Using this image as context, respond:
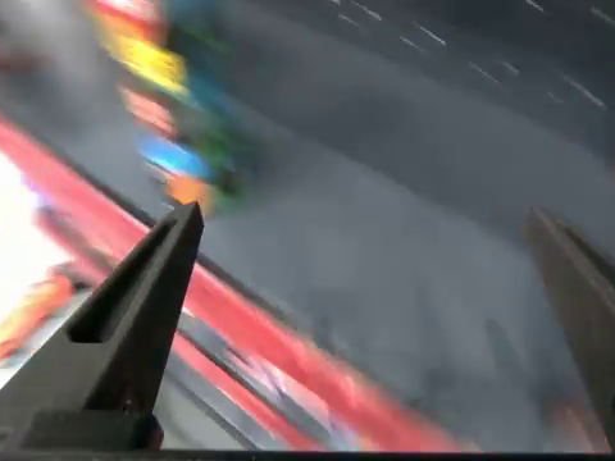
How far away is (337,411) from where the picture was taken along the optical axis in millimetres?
273

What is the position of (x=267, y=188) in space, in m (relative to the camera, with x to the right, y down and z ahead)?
(-0.032, -0.034, 0.346)

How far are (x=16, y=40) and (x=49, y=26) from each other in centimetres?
3.7

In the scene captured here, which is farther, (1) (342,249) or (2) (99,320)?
(1) (342,249)

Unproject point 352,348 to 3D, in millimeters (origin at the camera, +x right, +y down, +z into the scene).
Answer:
(30, 76, 270)

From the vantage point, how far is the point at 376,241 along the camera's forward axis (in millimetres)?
316

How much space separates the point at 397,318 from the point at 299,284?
2.83 inches

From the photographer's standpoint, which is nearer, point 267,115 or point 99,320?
point 99,320

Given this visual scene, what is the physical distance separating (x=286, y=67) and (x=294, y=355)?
0.979 ft

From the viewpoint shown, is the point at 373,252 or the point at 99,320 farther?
the point at 373,252

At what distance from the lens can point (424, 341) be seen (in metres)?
0.271

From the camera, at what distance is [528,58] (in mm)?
346

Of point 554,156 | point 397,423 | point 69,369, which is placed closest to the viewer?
point 69,369

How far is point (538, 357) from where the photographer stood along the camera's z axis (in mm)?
263

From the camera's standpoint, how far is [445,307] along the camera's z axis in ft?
0.933

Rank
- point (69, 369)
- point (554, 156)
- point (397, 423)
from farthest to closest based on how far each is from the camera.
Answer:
point (554, 156) > point (397, 423) > point (69, 369)

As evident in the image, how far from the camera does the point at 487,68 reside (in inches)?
14.65

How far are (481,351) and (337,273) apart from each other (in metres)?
0.109

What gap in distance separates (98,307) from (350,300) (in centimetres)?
21.7

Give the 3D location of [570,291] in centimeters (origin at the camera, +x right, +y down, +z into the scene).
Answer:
(6.3, 1.5, 9.6)

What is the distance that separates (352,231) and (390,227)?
29 millimetres

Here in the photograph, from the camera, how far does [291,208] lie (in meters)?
0.335

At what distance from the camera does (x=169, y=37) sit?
221 millimetres
